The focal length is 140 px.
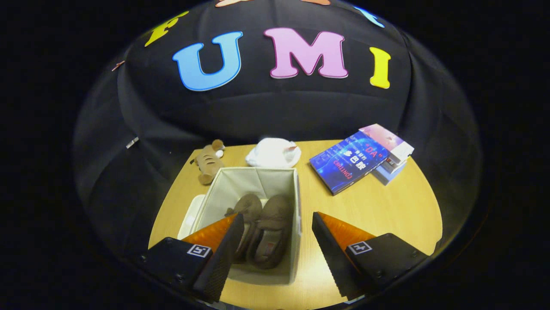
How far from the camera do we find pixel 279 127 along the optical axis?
2.209ft

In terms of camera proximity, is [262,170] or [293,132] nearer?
[262,170]

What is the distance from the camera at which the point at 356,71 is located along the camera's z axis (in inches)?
18.12

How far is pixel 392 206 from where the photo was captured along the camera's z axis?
1.095 feet

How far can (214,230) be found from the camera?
0.102 meters

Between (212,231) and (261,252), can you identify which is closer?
(212,231)

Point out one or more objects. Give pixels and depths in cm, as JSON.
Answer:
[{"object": "open storage box", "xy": [253, 181], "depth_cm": 34.1}]

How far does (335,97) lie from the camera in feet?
1.856

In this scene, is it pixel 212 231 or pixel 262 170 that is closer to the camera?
pixel 212 231

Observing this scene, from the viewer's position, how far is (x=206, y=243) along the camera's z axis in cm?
8.0

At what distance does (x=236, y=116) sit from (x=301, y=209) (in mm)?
537

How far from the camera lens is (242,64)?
1.416ft

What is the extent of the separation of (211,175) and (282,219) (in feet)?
1.093

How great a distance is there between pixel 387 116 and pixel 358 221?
2.452 ft

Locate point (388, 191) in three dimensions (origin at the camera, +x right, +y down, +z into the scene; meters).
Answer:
(0.393, 0.128, 0.384)

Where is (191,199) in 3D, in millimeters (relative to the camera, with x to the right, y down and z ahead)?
(-349, 175, 465)

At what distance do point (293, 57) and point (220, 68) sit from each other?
31.0 cm

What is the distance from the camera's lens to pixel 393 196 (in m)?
0.361
